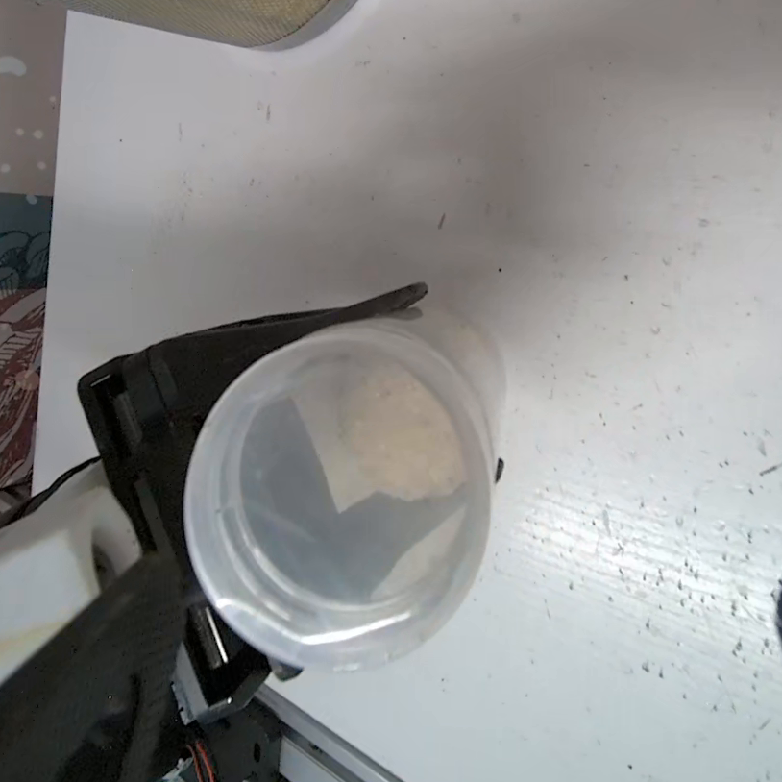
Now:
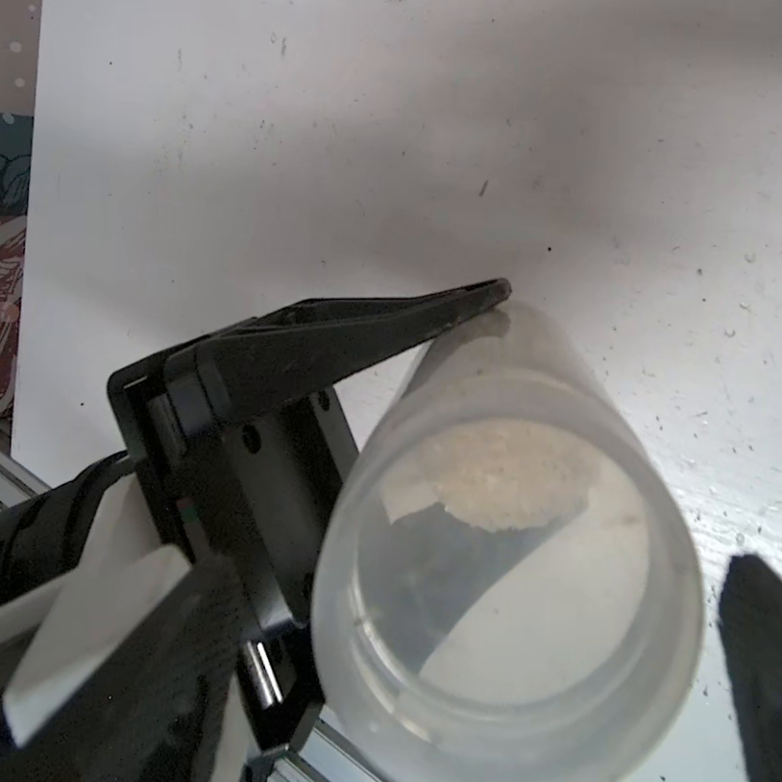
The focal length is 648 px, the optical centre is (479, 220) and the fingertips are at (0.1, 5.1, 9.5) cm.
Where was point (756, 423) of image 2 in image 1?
[684, 410]
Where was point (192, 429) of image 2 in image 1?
[146, 418]
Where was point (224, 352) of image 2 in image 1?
[171, 349]
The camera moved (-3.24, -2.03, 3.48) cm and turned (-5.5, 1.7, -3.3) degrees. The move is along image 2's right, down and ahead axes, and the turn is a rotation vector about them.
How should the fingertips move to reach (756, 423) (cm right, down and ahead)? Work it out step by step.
In image 1: (684, 410)
Lens distortion: small
Corrected for the turn = (684, 410) rotated by (5.5, -1.7, 3.3) degrees = (649, 353)
Disparity in x = 649 - 756 = -107 px
Pixels from centre = 649 - 479 = 170 px
Depth = (focal length * move right - pixels from centre * move ahead) / disparity = (648 * (-3.24) - 170 * 3.48) / (-107) = (-2099.52 - 591.6) / (-107) = -2691.12 / (-107) = 25.2 cm
Right of the camera: about 10.8 cm
Down from the camera: about 7.4 cm
Offset = (right, down, depth) - fingertips = (10.8, 7.4, 25.2) - (0.1, 5.1, 9.5) = (10.7, 2.3, 15.7) cm
If I closed now, would that point be between the fingertips? no
